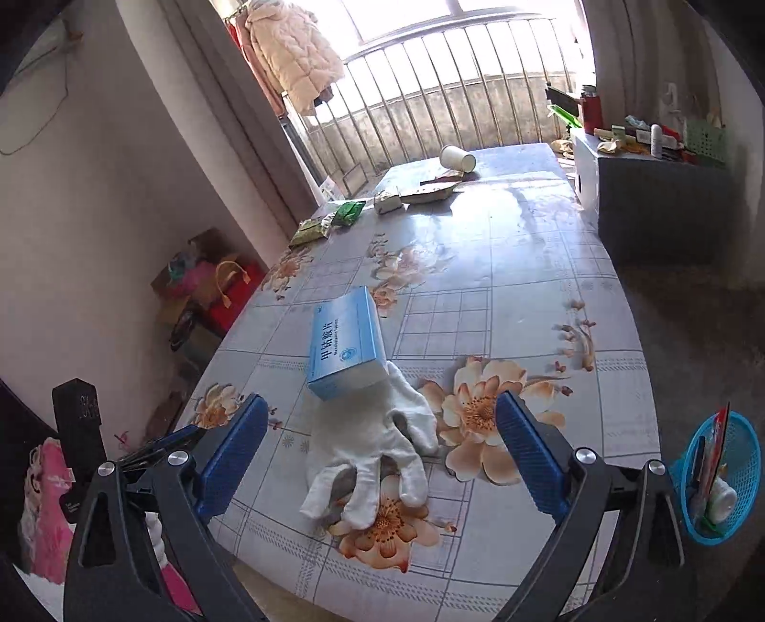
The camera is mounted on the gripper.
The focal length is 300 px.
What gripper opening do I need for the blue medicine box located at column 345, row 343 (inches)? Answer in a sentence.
The breadth of the blue medicine box located at column 345, row 343 is about 3.0 in.
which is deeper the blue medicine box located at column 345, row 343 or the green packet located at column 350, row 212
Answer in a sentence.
Between the green packet located at column 350, row 212 and the blue medicine box located at column 345, row 343, the one that lies farther from the camera is the green packet.
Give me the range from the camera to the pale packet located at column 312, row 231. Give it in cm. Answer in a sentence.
The z-distance from the camera to the pale packet located at column 312, row 231 is 58.4 cm.
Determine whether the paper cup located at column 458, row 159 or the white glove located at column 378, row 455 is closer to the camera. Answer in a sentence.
Of the paper cup located at column 458, row 159 and the white glove located at column 378, row 455, the shallower in depth is the white glove.
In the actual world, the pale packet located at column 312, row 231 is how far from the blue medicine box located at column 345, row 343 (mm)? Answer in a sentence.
The segment joining the pale packet located at column 312, row 231 and the blue medicine box located at column 345, row 343 has a length of 381 mm.
